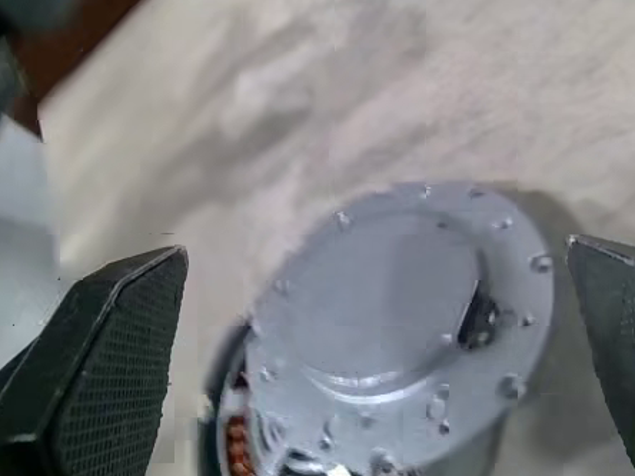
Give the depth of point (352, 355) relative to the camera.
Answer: ~0.151 meters.
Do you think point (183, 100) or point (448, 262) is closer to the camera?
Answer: Point (448, 262).
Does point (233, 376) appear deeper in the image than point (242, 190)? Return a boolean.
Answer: False
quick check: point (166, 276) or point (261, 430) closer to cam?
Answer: Point (166, 276).
